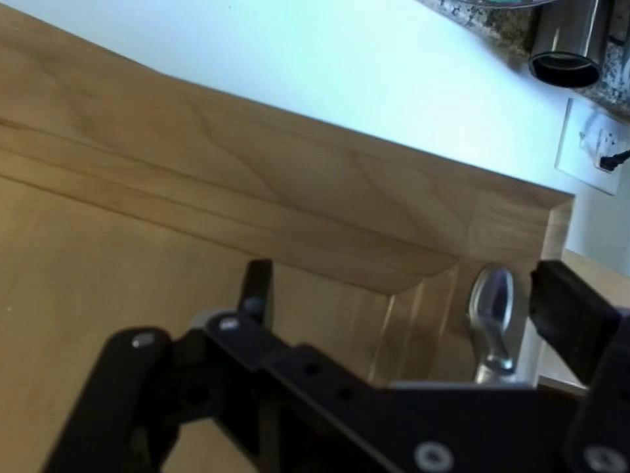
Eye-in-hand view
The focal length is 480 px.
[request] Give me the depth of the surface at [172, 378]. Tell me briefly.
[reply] Maybe 11.0 centimeters.
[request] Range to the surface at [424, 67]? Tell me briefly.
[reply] Somewhere near 68.8 centimeters.
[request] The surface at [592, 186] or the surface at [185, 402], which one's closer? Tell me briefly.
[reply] Going with the surface at [185, 402].
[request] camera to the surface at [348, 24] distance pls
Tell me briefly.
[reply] Approximately 65.1 centimeters.
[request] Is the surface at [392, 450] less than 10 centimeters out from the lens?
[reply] Yes.
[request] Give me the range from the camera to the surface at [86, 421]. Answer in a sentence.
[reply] I'd estimate 8.4 centimeters.
